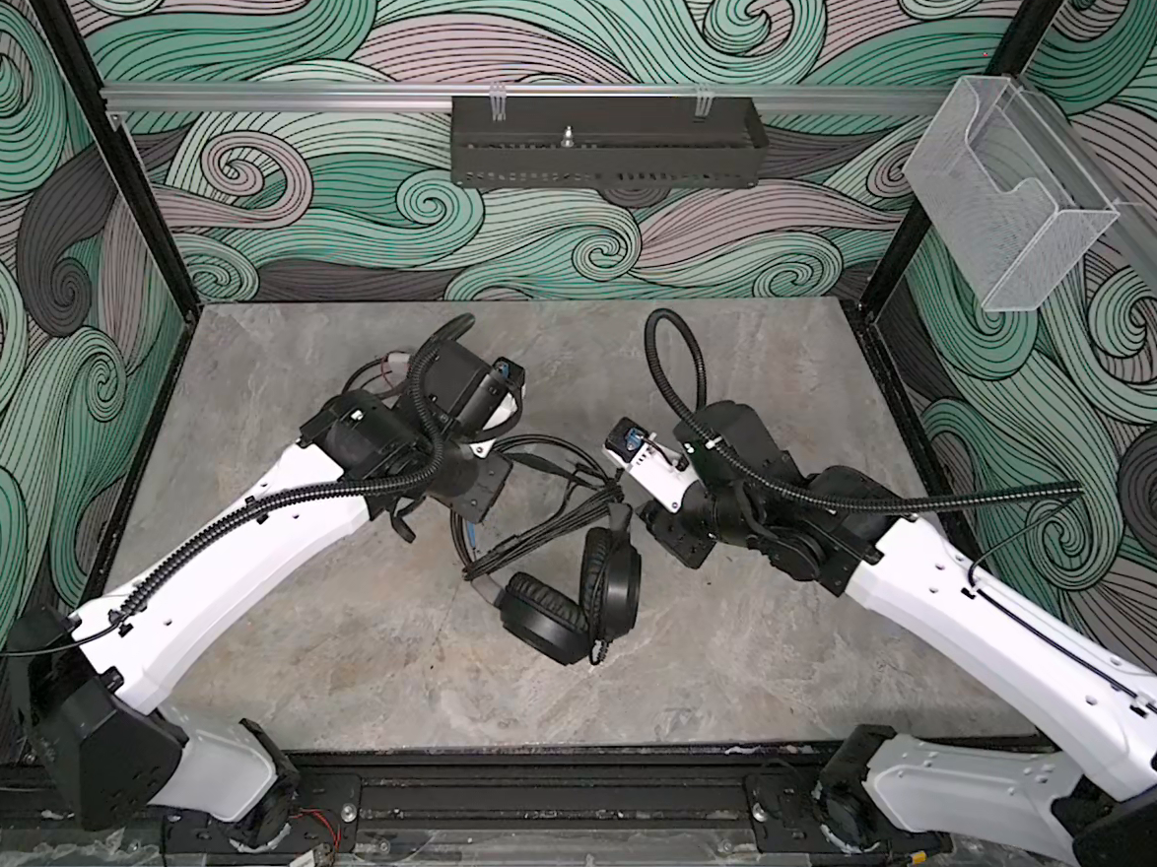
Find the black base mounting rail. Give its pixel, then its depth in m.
(538, 819), 0.761 m
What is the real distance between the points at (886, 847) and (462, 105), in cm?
97.9
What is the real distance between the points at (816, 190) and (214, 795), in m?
1.112
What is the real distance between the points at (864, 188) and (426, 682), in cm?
97.1
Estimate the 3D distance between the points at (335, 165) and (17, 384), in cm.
51.3
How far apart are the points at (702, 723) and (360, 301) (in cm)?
83.9
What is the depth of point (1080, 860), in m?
0.447
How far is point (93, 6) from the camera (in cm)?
90.0
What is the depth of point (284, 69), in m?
0.970
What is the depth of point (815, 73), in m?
0.979
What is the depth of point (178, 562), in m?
0.433
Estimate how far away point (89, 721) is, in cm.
38.0
